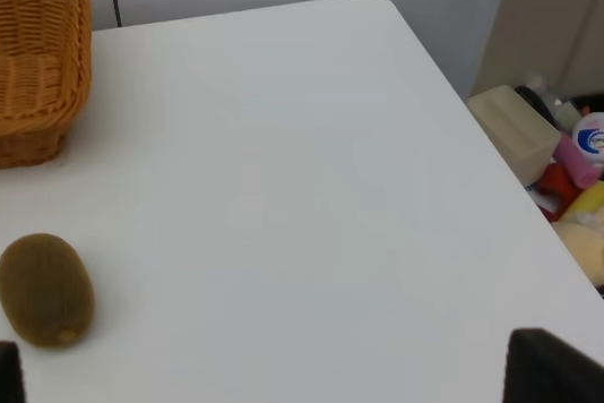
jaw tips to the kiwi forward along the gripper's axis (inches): 10
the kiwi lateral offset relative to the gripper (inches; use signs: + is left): 4
